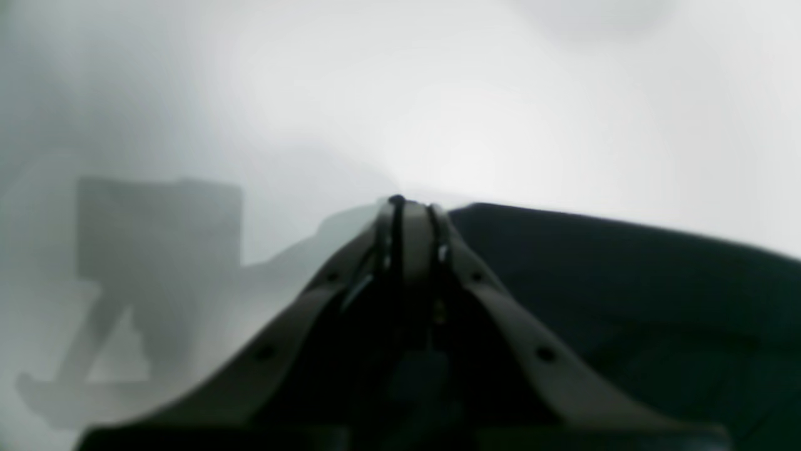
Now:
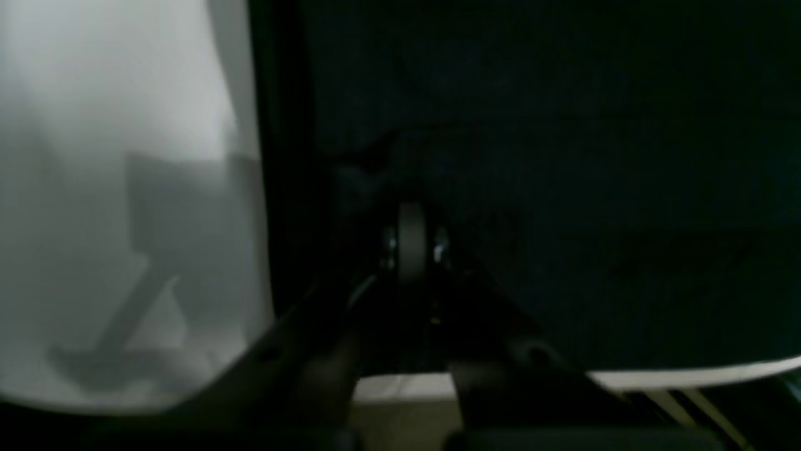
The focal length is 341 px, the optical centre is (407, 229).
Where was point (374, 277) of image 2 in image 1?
on the gripper
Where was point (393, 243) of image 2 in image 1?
on the gripper
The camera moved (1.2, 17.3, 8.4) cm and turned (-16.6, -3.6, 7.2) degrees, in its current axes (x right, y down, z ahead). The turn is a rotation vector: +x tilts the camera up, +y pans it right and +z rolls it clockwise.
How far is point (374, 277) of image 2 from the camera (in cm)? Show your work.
Match in image 1: it moves with the camera, so can't triangulate
Depth by eye ≈ 9.5 cm
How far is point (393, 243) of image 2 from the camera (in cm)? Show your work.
Match in image 1: it moves with the camera, so can't triangulate
Depth by eye ≈ 9.8 cm
